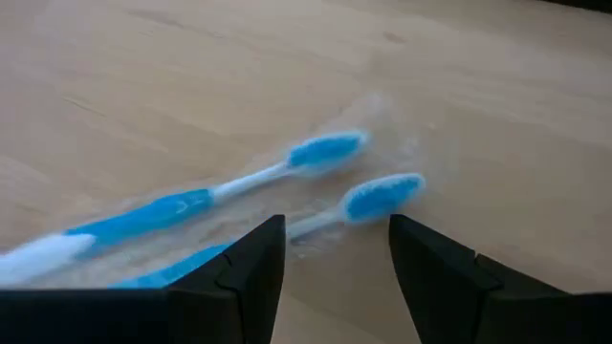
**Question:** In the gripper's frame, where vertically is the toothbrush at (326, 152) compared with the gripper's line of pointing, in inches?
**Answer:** Up by 0.7 inches.

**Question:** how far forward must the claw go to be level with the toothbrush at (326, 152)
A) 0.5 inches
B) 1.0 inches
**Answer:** B

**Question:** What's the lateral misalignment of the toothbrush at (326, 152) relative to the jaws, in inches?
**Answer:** Left by 0.1 inches.

